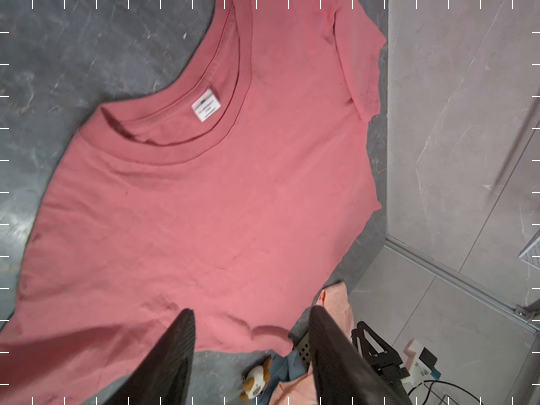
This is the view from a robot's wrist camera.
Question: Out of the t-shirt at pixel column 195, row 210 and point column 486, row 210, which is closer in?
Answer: The t-shirt at pixel column 195, row 210.

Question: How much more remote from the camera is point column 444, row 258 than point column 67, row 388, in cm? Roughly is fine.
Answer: 60 cm.

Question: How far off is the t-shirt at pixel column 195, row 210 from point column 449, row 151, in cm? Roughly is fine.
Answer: 56 cm.

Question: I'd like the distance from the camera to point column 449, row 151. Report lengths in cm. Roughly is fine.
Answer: 53 cm.

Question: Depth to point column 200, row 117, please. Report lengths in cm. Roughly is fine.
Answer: 24 cm.

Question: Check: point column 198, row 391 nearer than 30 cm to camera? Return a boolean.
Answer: False

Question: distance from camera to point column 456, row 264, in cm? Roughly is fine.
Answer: 82 cm.

